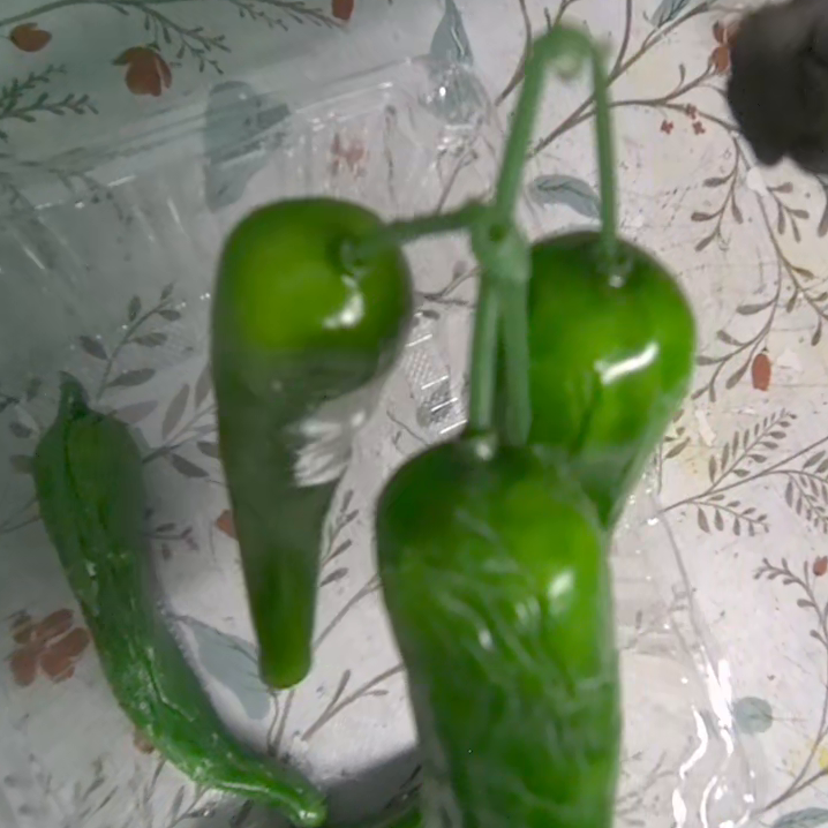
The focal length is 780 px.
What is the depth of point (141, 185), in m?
0.185
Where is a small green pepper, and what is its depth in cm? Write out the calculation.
Position in the image: (90, 492)
Opposite edges: (50, 426), (244, 796)
Size in the image = sqrt((244 - 50)**2 + (796 - 426)**2) = 418 px
Real size ~ 8.7 cm
Depth = focal length * real size / size in the image = 780 * 8.7 / 418 = 16.2 cm
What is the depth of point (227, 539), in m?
0.190
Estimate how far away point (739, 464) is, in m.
0.236
